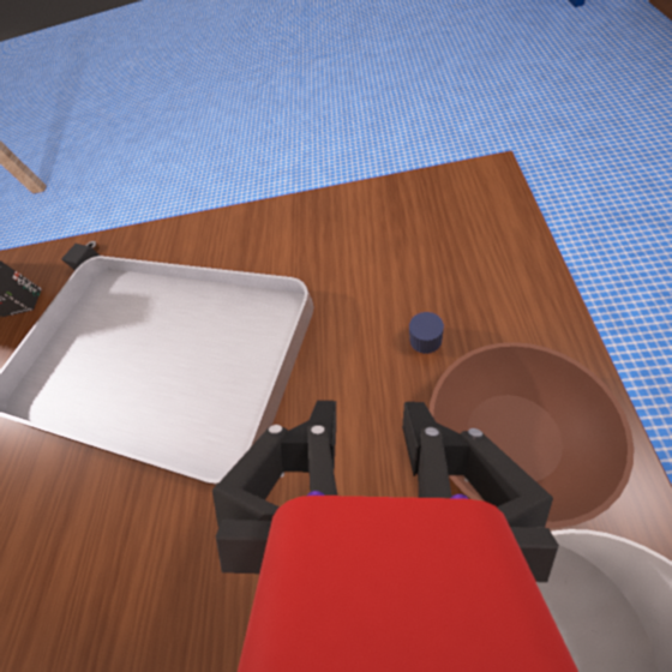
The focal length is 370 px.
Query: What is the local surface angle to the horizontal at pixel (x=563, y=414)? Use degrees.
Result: 39
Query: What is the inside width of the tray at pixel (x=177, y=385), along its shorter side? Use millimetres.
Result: 174
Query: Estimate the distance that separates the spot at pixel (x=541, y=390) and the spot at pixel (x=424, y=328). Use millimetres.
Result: 90
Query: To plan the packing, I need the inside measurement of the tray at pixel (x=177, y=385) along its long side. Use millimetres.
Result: 265
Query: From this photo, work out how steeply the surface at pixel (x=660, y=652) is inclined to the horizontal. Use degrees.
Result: 89
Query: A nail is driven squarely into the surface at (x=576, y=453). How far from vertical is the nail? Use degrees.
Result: 41
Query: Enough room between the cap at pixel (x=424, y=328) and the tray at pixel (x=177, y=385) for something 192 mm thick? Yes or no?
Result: no
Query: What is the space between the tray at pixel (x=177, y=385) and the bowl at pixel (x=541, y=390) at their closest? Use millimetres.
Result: 116
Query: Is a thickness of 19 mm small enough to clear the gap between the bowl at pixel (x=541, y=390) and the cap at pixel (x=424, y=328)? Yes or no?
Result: yes
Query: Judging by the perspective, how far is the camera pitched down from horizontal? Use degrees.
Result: 58
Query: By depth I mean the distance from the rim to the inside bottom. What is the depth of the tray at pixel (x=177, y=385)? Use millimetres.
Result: 20
